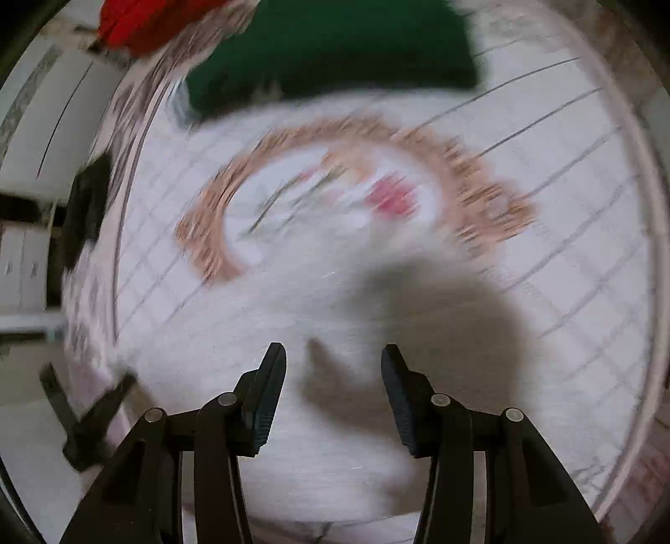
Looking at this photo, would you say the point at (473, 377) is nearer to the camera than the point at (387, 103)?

Yes.

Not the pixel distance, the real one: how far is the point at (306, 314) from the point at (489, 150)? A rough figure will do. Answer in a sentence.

The actual distance between the point at (306, 314) and the point at (489, 150) is close to 197 mm.

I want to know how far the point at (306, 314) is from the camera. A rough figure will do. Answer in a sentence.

Relative to the camera, the point at (306, 314) sits at a depth of 195 mm.

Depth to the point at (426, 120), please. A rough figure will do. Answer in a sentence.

As far as I can tell, the point at (426, 120) is 172 mm from the camera.

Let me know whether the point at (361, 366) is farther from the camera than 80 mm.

Yes.

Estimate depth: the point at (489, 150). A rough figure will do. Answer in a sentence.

The distance between the lens and the point at (489, 150) is 157 mm.

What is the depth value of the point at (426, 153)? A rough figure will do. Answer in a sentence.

The point at (426, 153) sits 173 mm from the camera.

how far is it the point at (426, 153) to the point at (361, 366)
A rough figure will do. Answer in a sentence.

The direct distance between the point at (426, 153) and the point at (361, 366) works out to 169 mm.

